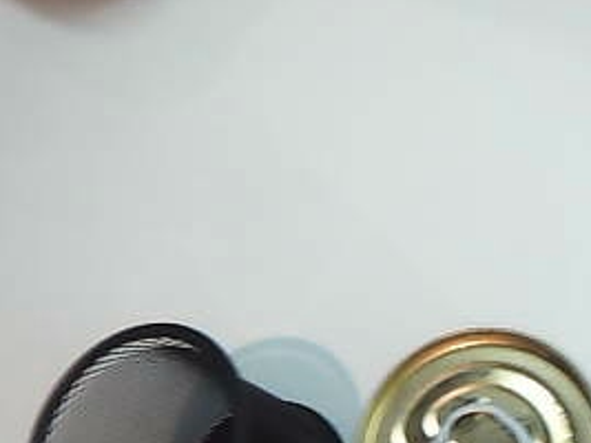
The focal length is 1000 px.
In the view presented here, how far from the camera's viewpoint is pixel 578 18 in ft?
1.530

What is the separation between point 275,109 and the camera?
53.0cm

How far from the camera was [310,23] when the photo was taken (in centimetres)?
54.7

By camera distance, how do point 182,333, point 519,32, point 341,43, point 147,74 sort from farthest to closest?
point 147,74
point 341,43
point 519,32
point 182,333

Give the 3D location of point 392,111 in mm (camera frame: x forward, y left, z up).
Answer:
(494, -48, 54)

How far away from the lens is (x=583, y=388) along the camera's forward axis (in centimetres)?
21.2

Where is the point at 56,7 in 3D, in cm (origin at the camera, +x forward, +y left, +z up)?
(66.1, 15.4, 13.8)

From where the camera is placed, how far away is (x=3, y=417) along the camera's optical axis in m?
0.524

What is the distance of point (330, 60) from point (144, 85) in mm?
121

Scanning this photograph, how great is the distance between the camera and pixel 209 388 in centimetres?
41.0

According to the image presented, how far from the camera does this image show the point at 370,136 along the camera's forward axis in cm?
49.3

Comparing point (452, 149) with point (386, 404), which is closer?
point (386, 404)

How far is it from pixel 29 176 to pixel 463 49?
0.880ft

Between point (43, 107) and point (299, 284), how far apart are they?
0.237 meters

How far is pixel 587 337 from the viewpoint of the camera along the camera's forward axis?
39.7cm

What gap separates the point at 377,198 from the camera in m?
0.475

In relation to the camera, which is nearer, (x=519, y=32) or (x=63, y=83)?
(x=519, y=32)

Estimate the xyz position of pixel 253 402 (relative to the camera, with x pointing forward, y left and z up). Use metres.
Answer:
(0.355, 0.015, -0.064)

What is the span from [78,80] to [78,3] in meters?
0.064

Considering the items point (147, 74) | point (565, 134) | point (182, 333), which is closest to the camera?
point (182, 333)

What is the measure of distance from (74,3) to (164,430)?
33.9 centimetres

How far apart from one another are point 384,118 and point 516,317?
5.10 inches

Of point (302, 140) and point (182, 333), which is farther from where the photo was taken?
point (302, 140)
